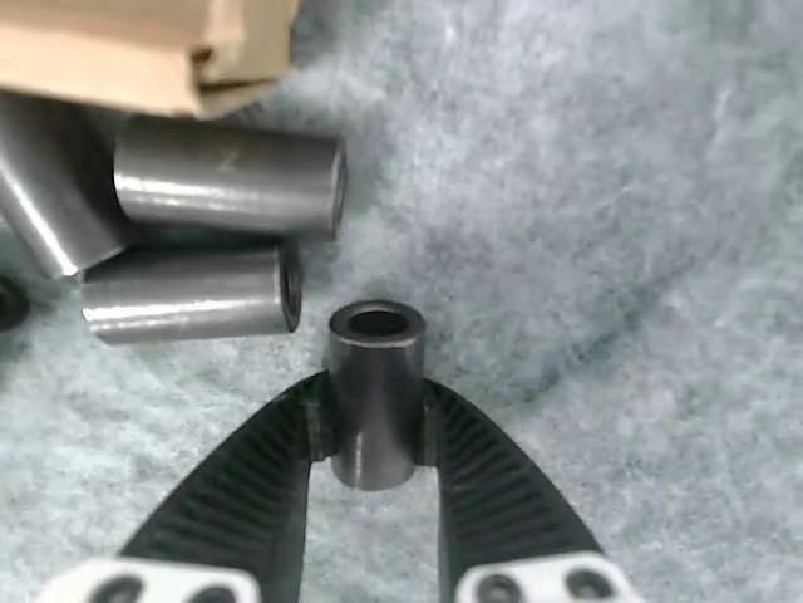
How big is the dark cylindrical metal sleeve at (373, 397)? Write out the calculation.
Physical span ≈ 3.8 cm
Endpoints: (371, 490), (377, 302)
Span in pixels = √((377 - 371)² + (490 - 302)²) = 188 px
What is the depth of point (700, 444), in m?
0.126
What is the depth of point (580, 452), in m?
0.127
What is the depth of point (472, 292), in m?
0.113
